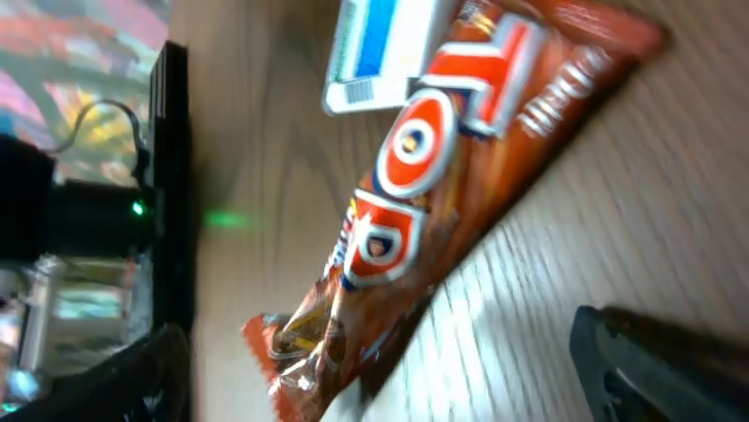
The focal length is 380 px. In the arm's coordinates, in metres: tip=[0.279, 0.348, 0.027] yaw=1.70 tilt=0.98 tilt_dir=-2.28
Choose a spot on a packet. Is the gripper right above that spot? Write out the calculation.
Packet: at (534, 54)
Going straight down, the gripper lands at: (459, 338)
Error right in the image ≈ 0.040 m
Error up in the image ≈ 0.073 m
Image right, in the arm's axes = (cos(yaw), sin(yaw)) = (cos(1.70), sin(1.70)) = (-0.129, 0.992)
Image up, in the arm's axes = (-sin(yaw), cos(yaw)) = (-0.992, -0.129)
Move = error right · image right + error up · image up = 0.040 · (-0.129, 0.992) + 0.073 · (-0.992, -0.129) = (-0.078, 0.030) m
Goal = tip + move = (0.279, 0.348) + (-0.078, 0.030) = (0.201, 0.378) m
Distance to move = √((-0.078)² + 0.030²) = 0.084 m
Lined up (within 0.02 m)? 0.084 ≥ 0.02, so no
